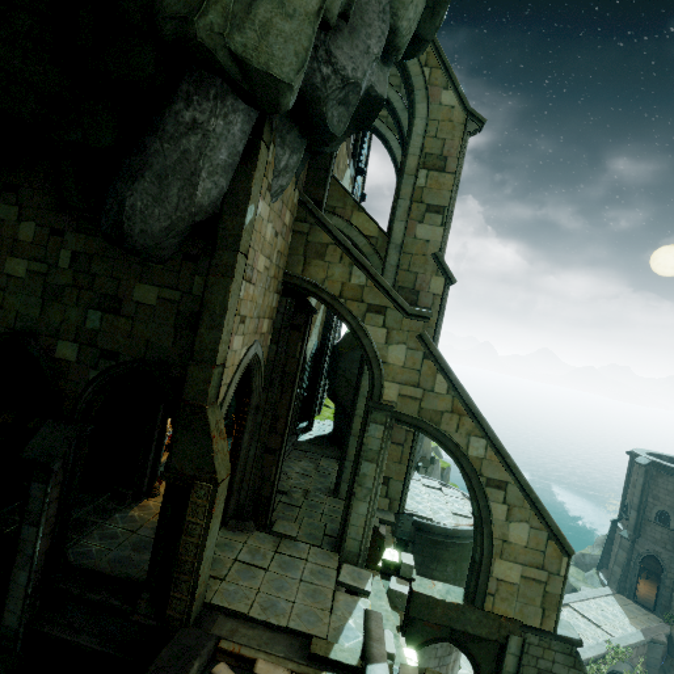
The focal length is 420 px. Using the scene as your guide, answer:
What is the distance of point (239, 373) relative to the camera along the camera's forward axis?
10.0 metres

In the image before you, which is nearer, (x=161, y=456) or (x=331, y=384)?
(x=161, y=456)

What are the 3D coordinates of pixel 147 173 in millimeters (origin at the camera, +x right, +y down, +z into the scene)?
(-3675, -3159, 7814)

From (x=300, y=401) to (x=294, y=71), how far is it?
16.4 meters

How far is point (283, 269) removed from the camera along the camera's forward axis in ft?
41.2

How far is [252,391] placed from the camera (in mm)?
12428

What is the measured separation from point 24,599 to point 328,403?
92.2ft

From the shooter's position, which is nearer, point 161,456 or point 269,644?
point 269,644

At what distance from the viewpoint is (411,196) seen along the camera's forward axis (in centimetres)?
1643

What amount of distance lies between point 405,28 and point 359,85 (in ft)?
6.84

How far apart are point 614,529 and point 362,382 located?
3076 centimetres

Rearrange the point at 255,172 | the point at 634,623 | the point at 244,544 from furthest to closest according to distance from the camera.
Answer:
the point at 634,623
the point at 244,544
the point at 255,172

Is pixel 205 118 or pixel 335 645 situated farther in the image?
pixel 335 645

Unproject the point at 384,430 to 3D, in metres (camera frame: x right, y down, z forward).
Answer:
(1.35, 2.70, 12.35)

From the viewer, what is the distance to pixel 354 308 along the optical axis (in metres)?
12.5

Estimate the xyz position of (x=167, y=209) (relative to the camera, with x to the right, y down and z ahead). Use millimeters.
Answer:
(-3362, -2525, 8022)

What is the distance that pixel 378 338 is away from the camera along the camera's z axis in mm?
12447

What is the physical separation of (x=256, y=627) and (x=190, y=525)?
109 inches

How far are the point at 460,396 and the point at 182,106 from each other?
9.94 meters

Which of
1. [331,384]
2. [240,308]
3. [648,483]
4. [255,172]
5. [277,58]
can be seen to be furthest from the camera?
[648,483]

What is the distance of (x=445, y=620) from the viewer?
12.4 m

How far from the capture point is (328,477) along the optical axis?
61.4 feet

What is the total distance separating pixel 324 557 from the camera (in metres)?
12.3
